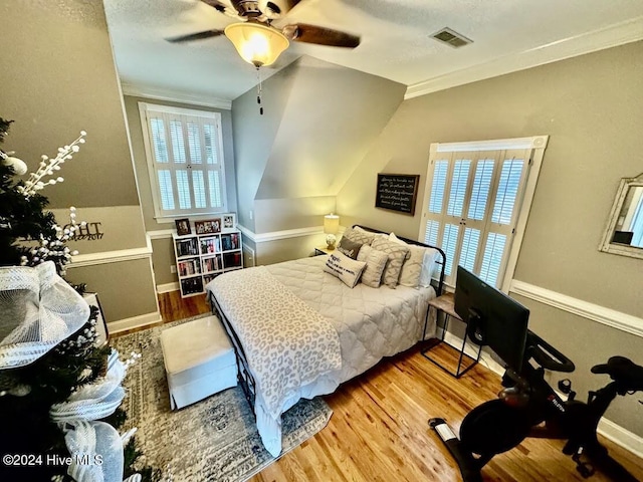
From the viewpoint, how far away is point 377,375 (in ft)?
7.54

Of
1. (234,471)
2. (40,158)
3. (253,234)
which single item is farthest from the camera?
(253,234)

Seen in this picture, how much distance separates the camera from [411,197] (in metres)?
2.91

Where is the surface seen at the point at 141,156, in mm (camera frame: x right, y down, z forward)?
(-2278, -1072, 3232)

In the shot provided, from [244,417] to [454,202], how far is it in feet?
8.50

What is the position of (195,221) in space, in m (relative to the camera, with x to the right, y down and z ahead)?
(-1.80, -0.28, 3.64)

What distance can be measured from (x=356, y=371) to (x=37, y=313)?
195 centimetres

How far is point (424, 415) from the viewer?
76.2 inches

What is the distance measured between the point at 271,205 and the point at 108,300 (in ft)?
7.01

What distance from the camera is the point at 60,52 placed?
5.11ft

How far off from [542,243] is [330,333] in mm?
1795

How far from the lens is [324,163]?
346 cm

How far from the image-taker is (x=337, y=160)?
11.4 feet

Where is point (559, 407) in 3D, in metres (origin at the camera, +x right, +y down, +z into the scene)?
(1.33, 0.93, 1.43)

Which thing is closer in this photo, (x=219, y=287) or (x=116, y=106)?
(x=116, y=106)

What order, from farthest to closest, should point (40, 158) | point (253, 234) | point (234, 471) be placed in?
point (253, 234) → point (40, 158) → point (234, 471)

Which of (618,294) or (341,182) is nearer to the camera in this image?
(618,294)

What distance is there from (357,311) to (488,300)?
3.19 feet

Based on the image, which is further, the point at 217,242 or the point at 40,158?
the point at 217,242

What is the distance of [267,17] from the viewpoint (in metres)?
1.27

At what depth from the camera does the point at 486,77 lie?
2.17 metres

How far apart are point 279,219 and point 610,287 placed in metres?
3.36

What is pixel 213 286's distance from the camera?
98.6 inches
